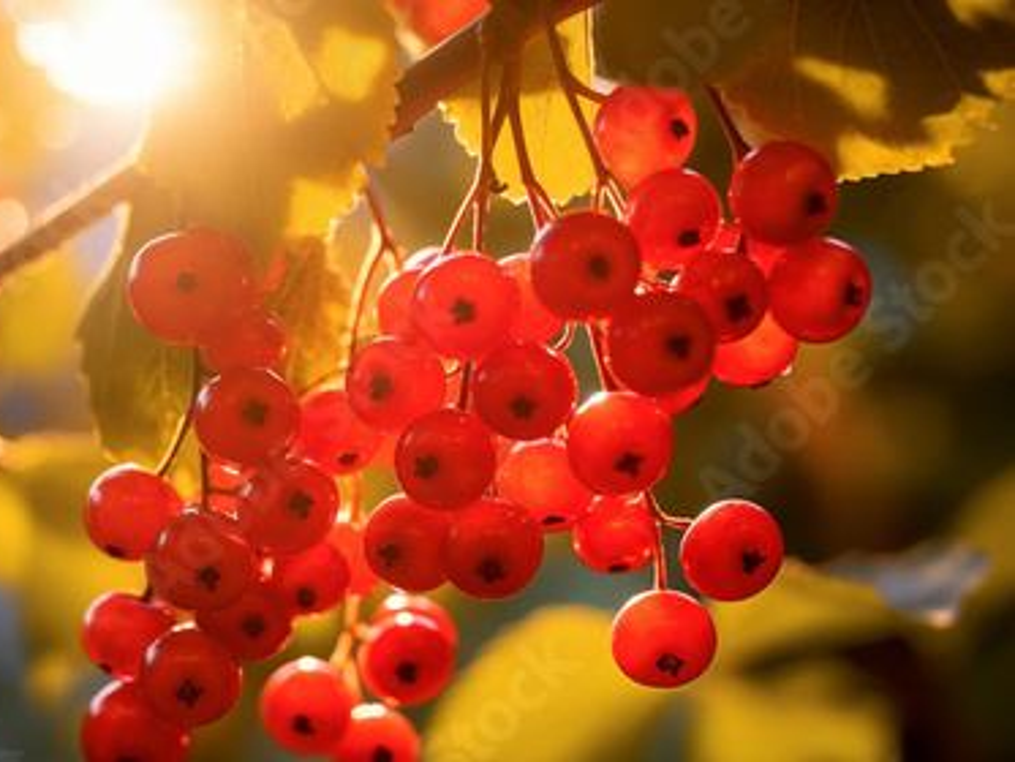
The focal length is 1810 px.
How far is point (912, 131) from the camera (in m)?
0.14
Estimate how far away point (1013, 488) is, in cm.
22.0
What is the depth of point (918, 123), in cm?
13.6
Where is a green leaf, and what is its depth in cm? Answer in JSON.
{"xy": [131, 352], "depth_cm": 15.5}
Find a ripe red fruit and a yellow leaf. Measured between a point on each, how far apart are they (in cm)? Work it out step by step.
Ripe red fruit: pixel (191, 284), depth: about 13.0 cm
Yellow leaf: pixel (537, 118), depth: about 14.9 cm
Gap in the image plane: about 3.1 cm
Depth gap = 14.9 - 13.0 = 1.9 cm
Distance = sqrt(gap in the image plane^2 + depth gap^2) = sqrt(3.1^2 + 1.9^2) = 3.6 cm
